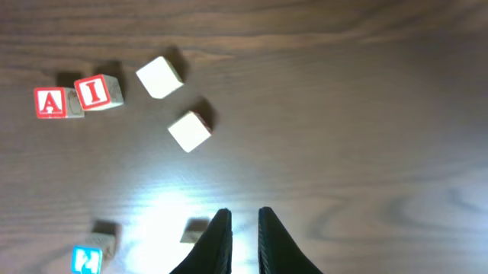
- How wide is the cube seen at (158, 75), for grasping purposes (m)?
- 0.034 meters
